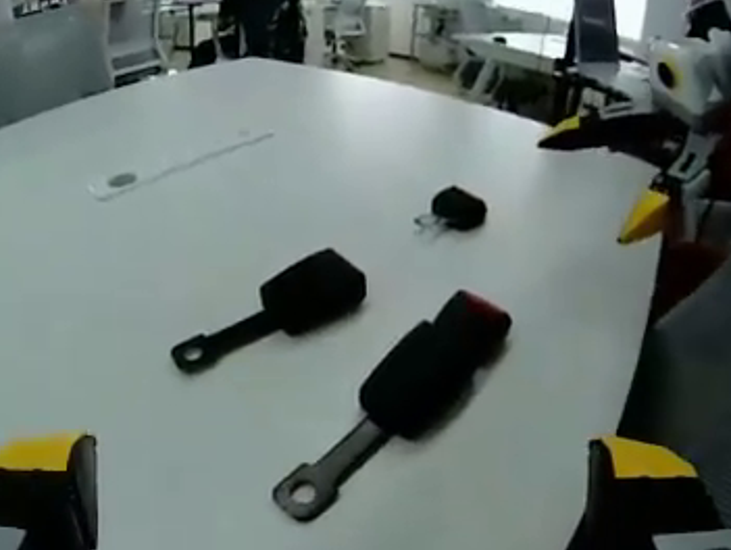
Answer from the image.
[request] camera to the spot at (325,201) distance pls
Give it in millimetres. Just the number.
[reply] 480
[request] What is the direct line distance between the spot at (71,59) and the spot at (28,21), in millimetres? Just the number.
[reply] 170
[request] Which is farther out, the spot at (223,390) or the spot at (538,294)?
[reply] spot at (538,294)
[request] Quick one: depth of the spot at (28,21), in millimetres? Just the number.
[reply] 720
[request] Where along the depth axis is the spot at (471,28), counting from the camera, in millimetres? Just the number.
[reply] 2959
[request] Distance of the spot at (17,113) from the lens, in millimetres? Just the number.
[reply] 758
[request] Can you tell how far the spot at (71,59) is from the camera, in millimetres? Just the number.
[reply] 840
